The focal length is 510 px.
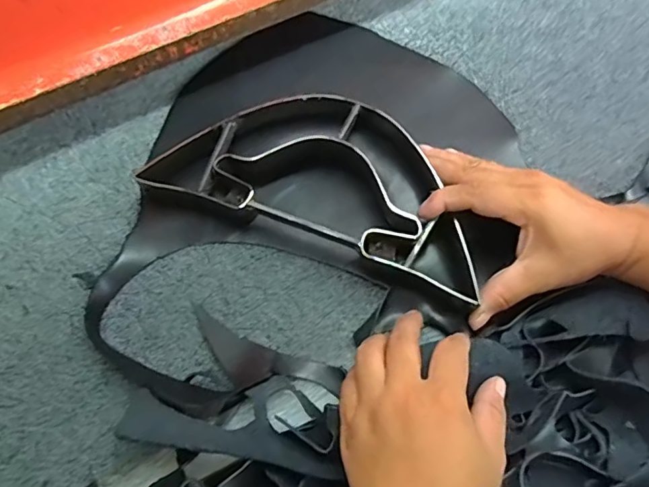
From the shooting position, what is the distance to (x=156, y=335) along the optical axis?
0.37 m

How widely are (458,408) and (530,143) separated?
25.2cm

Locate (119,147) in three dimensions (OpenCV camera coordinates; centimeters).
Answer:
(-17.4, -8.1, 43.0)

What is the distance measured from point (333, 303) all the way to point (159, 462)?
163mm

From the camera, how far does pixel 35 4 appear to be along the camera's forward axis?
1.117 feet

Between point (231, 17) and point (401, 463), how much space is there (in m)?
0.34

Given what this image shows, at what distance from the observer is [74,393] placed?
35.8cm

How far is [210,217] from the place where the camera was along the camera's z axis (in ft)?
1.33

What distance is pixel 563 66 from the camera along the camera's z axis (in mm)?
464

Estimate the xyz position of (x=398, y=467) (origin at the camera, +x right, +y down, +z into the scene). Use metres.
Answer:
(0.040, 0.121, 0.274)

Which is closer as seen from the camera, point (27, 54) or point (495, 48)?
point (27, 54)

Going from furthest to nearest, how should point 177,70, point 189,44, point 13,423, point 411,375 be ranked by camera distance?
point 177,70 > point 189,44 > point 13,423 > point 411,375

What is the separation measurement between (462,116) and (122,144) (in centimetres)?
29.7

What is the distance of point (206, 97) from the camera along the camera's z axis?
0.45 metres

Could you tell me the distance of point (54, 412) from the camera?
353 mm

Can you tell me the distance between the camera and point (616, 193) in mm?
417

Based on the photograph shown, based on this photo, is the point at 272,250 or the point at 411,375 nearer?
the point at 411,375

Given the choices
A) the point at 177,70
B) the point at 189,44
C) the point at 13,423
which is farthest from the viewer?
the point at 177,70

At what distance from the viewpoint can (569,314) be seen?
36.2 cm

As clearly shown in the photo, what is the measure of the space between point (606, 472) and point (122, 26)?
46.2 cm

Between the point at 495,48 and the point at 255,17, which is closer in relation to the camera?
the point at 255,17

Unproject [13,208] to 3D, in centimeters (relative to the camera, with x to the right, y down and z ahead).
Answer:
(-25.1, -2.8, 41.0)

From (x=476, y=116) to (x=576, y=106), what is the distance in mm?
87
